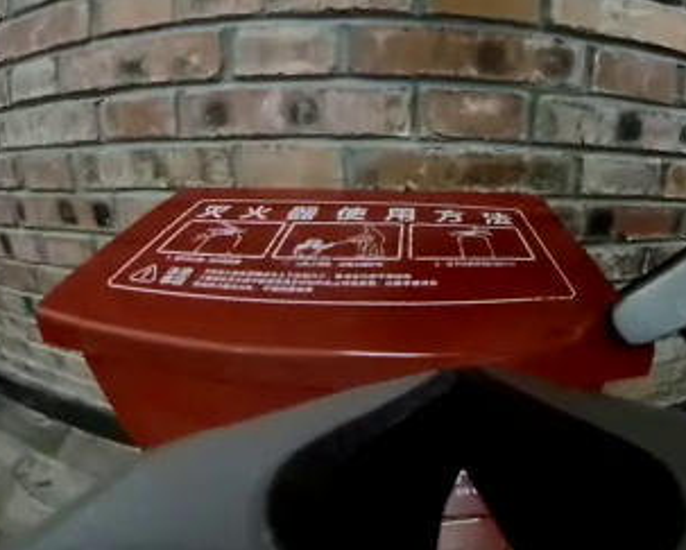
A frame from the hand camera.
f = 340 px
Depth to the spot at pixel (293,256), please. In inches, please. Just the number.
9
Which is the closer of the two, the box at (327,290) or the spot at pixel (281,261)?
box at (327,290)
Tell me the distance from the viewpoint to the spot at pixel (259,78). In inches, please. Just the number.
12
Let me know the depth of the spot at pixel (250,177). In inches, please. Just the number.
14
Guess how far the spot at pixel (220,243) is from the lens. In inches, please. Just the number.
10
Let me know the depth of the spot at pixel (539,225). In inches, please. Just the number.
9
